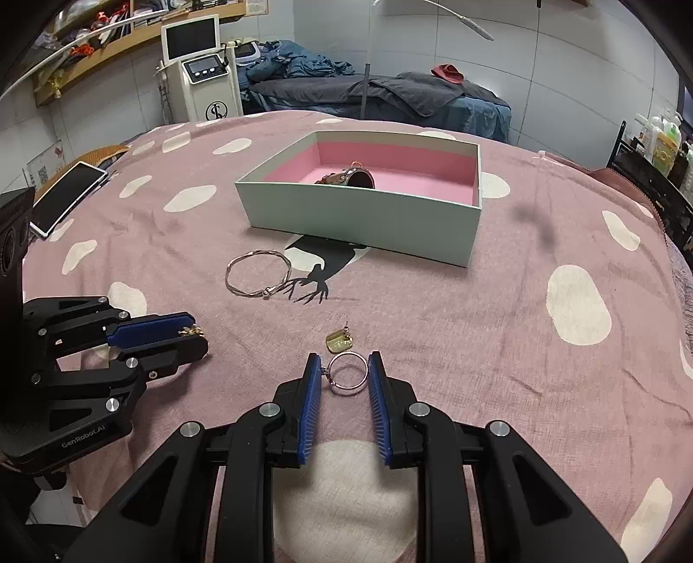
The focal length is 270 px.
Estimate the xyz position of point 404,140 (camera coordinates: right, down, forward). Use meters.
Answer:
(0.065, -0.168, 0.257)

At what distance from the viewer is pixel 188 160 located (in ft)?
1.212

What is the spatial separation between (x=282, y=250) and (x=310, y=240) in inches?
0.97

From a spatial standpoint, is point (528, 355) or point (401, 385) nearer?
point (401, 385)

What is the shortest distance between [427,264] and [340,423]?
0.121 metres

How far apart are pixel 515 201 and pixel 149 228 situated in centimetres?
40.6

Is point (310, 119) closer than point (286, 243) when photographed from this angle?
No

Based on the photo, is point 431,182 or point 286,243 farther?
point 431,182

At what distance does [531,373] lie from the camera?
0.113 meters

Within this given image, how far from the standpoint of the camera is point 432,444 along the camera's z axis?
63 millimetres

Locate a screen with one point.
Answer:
[202,64]

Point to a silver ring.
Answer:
[347, 373]

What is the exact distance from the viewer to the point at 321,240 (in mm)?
213

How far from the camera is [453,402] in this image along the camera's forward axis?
112mm

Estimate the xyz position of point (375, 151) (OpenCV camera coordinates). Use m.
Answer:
(0.035, -0.165, 0.281)

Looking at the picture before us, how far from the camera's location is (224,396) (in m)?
0.124

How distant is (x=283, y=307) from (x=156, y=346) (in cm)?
8.3

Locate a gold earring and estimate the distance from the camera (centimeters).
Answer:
(340, 341), 14.4 centimeters

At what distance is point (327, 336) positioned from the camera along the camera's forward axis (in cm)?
14.8

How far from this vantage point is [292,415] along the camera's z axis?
0.079 metres
